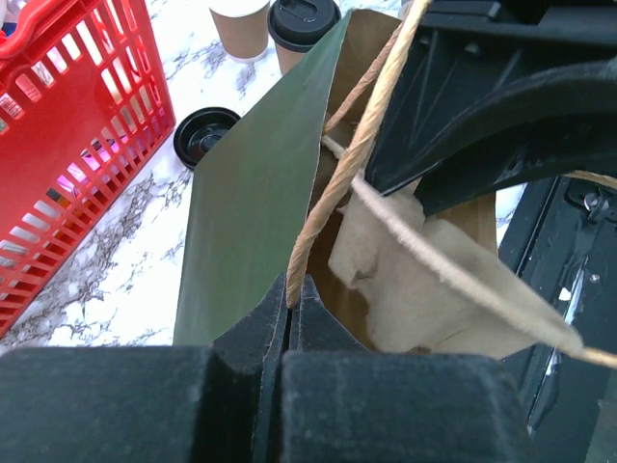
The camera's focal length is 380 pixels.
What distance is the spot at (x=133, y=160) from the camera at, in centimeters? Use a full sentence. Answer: The spot at (x=133, y=160) lies at roughly 44.5 centimeters from the camera.
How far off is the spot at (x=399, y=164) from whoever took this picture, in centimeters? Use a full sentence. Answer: The spot at (x=399, y=164) has a depth from the camera of 17.0 centimeters.
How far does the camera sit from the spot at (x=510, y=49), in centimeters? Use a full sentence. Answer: The spot at (x=510, y=49) lies at roughly 11.9 centimeters from the camera.
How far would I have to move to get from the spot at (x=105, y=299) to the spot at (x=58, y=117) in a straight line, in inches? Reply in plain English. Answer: Straight-line distance, the spot at (x=105, y=299) to the spot at (x=58, y=117): 8.1 inches.
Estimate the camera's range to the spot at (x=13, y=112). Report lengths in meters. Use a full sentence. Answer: The z-distance from the camera to the spot at (x=13, y=112) is 0.275 meters.
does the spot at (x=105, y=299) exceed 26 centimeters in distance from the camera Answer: Yes.
